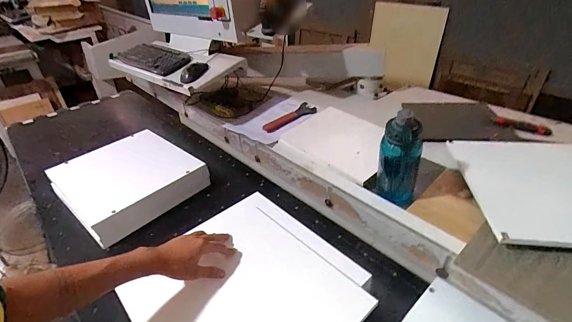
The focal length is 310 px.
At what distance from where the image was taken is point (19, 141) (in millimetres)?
1343

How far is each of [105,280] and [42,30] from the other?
253.6 cm

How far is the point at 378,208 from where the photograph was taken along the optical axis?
70.2 cm

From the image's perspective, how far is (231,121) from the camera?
1141 millimetres

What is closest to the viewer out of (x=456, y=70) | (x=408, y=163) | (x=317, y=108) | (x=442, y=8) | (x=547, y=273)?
(x=547, y=273)

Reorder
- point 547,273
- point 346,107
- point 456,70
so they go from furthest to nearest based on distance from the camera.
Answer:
point 456,70, point 346,107, point 547,273

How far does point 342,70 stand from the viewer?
128.2 cm

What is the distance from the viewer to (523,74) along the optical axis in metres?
1.695

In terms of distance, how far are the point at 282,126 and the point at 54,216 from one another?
763 mm

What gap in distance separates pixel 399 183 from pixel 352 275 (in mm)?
245

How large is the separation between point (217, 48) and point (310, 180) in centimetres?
78.6

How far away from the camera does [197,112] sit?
123.4 cm

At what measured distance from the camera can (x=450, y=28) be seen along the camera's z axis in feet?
6.613

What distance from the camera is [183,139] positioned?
1442 millimetres

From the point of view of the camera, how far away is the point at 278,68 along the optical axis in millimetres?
1538

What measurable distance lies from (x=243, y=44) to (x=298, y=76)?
0.307 meters

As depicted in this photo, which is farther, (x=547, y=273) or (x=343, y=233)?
(x=343, y=233)

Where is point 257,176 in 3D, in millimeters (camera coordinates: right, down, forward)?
(-100, 54, 1082)

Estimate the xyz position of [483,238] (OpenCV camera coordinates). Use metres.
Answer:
(0.378, 0.148, 0.602)

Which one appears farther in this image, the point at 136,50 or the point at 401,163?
the point at 136,50

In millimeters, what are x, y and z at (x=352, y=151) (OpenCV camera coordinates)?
(184, -26, 878)

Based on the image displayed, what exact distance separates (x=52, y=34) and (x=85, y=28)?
0.212 meters

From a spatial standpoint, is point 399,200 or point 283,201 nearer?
point 399,200
